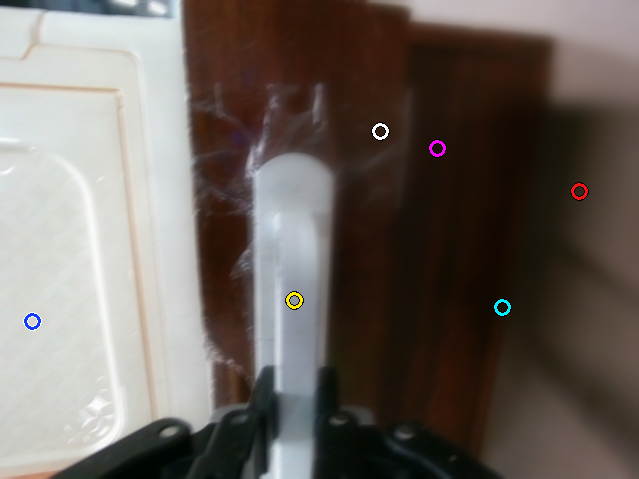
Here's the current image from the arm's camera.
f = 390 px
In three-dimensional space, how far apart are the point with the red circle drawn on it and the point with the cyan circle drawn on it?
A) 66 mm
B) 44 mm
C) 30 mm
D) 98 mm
D) 98 mm

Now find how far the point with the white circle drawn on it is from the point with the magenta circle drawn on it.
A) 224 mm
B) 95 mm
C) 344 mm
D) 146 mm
B) 95 mm

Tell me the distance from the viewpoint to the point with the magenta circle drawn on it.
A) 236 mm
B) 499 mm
A) 236 mm

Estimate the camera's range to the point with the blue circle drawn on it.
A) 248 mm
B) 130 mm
A) 248 mm

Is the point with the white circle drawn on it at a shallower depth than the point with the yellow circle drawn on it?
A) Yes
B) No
B) No

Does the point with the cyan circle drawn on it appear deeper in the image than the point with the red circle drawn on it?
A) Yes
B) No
A) Yes

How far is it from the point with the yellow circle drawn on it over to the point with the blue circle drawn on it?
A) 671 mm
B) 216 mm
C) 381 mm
B) 216 mm

